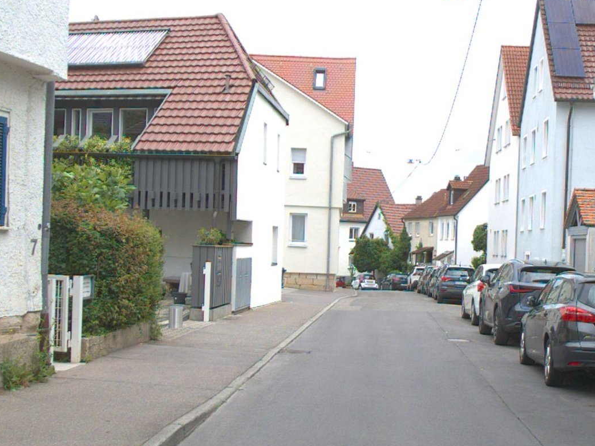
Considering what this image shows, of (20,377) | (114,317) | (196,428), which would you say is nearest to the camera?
(196,428)

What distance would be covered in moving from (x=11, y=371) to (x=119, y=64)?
742 inches

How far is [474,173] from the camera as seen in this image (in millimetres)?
78060

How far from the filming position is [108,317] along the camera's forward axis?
1299cm

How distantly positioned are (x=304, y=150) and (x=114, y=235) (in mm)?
30662

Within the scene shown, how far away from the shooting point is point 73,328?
40.4ft

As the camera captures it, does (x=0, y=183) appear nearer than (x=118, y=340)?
Yes

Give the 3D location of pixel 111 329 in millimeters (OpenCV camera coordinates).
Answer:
(-2651, 1464, 13339)

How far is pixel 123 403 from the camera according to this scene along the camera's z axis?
8993 mm

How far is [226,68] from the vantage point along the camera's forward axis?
25.9m

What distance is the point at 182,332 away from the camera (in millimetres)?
17715

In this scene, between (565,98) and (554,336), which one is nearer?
(554,336)

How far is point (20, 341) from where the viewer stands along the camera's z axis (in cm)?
965

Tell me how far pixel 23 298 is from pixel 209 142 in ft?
44.6

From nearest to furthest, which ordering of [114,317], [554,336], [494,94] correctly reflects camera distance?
[554,336], [114,317], [494,94]

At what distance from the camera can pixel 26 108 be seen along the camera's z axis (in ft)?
32.6

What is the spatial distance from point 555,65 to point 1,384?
30.2 meters

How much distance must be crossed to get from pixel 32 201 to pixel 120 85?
17054 mm

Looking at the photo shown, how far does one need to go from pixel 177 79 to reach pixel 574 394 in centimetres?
1732

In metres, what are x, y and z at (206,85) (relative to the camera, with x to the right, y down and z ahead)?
(-2.47, -3.57, 25.43)

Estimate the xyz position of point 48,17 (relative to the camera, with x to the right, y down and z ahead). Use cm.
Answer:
(-258, -204, 987)

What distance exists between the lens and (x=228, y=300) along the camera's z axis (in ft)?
72.6
